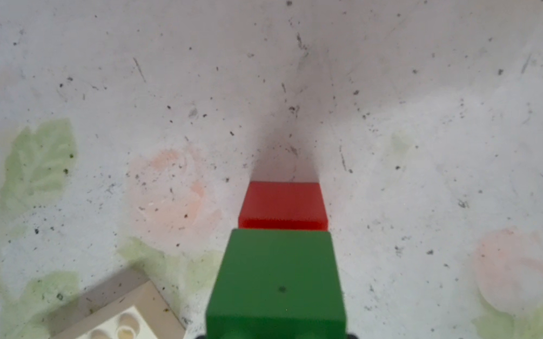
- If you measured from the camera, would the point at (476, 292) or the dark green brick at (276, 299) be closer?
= dark green brick at (276, 299)
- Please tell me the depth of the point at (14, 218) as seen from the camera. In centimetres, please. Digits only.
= 17.6
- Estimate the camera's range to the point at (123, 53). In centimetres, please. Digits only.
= 15.2
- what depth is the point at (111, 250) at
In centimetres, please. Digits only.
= 17.8
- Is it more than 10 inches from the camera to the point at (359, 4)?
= no
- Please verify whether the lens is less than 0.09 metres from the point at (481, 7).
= no
